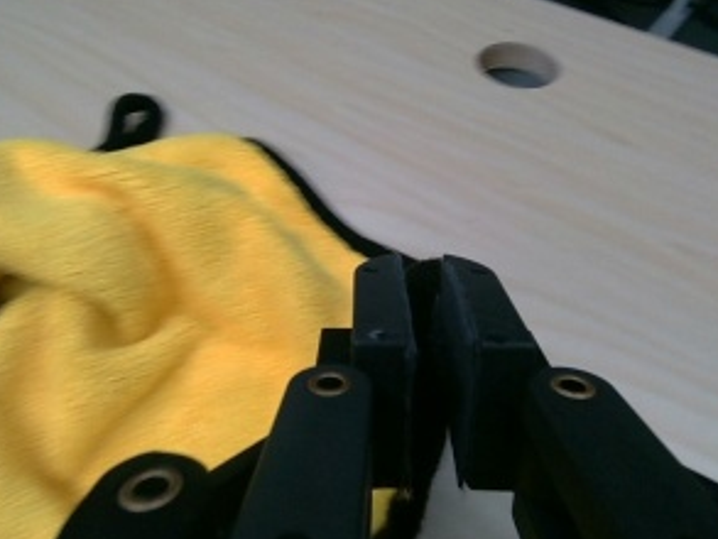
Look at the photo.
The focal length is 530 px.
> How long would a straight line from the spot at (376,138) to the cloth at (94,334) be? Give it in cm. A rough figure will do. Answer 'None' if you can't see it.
16 centimetres
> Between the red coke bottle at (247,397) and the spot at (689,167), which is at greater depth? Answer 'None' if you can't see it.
None
